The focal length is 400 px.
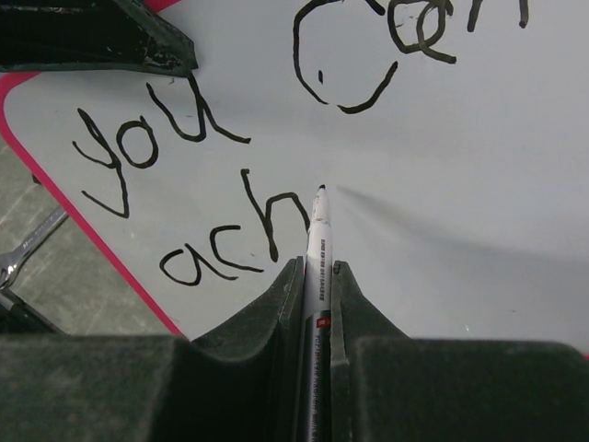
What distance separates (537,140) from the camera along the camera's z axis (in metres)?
0.174

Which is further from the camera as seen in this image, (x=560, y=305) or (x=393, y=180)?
(x=560, y=305)

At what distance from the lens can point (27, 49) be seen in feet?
0.528

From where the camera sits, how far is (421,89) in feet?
0.561

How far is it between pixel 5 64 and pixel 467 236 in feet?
0.716

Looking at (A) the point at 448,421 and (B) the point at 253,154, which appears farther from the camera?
(B) the point at 253,154

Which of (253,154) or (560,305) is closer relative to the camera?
(253,154)

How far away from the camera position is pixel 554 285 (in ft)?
0.703

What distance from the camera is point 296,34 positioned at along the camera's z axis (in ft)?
0.545

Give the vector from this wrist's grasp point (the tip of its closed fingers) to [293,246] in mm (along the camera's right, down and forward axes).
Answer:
(-10, -4, 78)

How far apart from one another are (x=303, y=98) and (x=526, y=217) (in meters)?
0.130

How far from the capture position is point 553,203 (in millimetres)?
189

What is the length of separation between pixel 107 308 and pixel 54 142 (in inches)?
11.13

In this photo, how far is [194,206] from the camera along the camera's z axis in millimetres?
221

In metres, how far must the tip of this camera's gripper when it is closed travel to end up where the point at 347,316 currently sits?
0.059

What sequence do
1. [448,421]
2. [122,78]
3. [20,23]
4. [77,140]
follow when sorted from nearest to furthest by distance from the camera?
[448,421]
[20,23]
[122,78]
[77,140]

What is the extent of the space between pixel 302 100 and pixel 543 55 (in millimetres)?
105

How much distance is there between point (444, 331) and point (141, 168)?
0.656ft

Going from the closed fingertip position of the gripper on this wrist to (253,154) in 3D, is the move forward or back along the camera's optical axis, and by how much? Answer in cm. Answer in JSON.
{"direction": "forward", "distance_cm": 5.0}

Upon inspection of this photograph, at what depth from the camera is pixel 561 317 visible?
22.4 centimetres

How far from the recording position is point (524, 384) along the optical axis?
3.1cm

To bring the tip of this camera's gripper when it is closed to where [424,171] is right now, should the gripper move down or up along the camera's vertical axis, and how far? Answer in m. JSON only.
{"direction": "up", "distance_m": 0.042}

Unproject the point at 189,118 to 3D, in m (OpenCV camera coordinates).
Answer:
(-0.049, -0.048, 0.194)

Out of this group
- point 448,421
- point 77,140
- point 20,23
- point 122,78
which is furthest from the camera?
point 77,140

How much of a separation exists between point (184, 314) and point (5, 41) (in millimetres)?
171

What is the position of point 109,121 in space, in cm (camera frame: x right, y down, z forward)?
(-8.8, -4.8, 20.0)

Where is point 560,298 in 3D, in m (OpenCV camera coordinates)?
(0.155, 0.046, 0.218)
